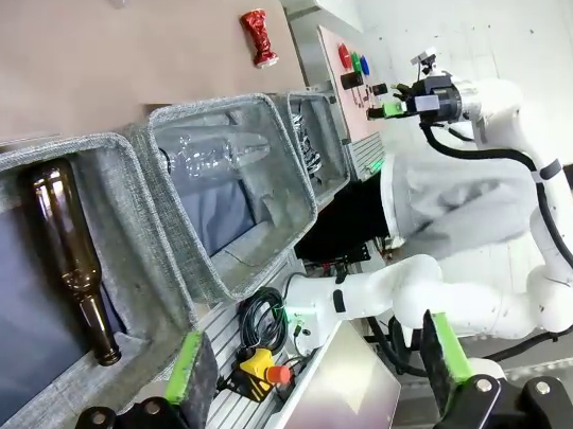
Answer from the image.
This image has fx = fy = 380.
The camera sees pixel (47, 356) at a depth of 28.8 centimeters.
In camera coordinates, pixel (187, 297) has a depth of 36.5 centimeters.
Along the camera's viewing axis, pixel (559, 55) is 233.3 centimeters out.
Ranking pixel (329, 423) and pixel (88, 263) by depth, the farther comes out as pixel (329, 423).
In this image, the depth of pixel (86, 181) is roughly 35.2 centimeters.
The distance from the camera to pixel (178, 5) comes out to 56.7 centimeters.
The actual distance between pixel (178, 5) and pixel (559, 55) is close to 308.1 centimeters.
